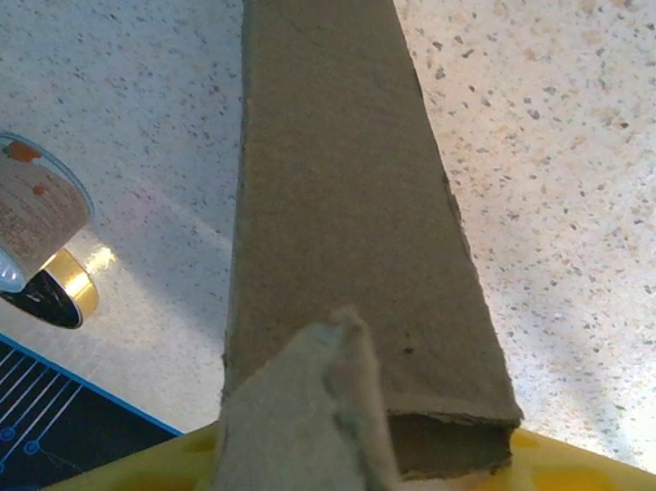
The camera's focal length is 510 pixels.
The small can sits on which side of the fingers, left or right? Left, no doubt.
Give me the depth of the small can. In centimeters, please. Estimated at 28.1 cm.
